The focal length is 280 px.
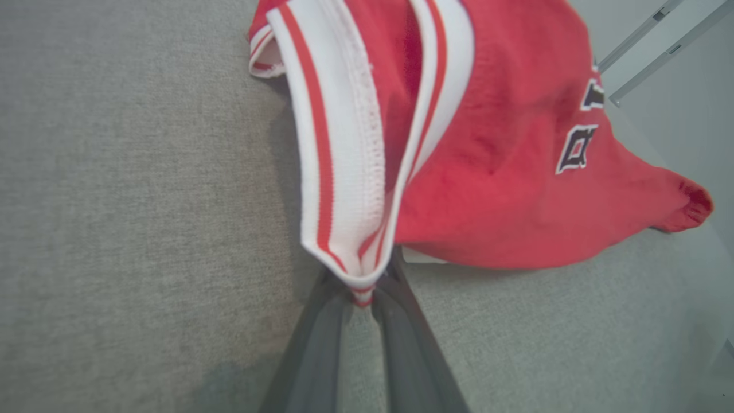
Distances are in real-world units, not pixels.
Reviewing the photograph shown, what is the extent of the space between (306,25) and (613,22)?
117.1 cm

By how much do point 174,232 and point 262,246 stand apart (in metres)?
0.03

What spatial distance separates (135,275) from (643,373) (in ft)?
0.91

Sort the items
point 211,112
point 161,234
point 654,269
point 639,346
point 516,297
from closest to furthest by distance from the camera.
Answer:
point 161,234, point 211,112, point 516,297, point 639,346, point 654,269

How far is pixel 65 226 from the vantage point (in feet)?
0.28

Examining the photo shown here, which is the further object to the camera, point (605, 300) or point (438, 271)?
point (605, 300)

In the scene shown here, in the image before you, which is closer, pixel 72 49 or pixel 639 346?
pixel 72 49

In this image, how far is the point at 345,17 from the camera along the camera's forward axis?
0.239 feet

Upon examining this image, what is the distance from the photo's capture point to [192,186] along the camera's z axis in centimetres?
11.0

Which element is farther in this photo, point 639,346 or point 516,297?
point 639,346

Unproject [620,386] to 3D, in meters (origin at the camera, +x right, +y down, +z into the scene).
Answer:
(0.149, 0.099, 0.158)

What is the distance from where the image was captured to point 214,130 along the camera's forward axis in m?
0.12

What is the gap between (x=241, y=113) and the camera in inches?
5.33

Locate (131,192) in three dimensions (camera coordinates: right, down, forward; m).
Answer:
(-0.086, -0.010, 0.099)

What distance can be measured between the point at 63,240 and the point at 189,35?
0.13m

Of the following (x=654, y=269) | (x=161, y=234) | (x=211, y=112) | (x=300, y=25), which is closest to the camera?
(x=300, y=25)

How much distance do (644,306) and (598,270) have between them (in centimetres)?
5.1

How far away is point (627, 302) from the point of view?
0.20 metres

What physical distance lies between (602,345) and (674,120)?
105.1cm

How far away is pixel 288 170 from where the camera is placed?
131 millimetres

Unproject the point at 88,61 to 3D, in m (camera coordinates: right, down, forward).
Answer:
(-0.125, -0.071, 0.117)

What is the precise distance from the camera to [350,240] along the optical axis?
7.9cm

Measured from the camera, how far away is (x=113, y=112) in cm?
11.0
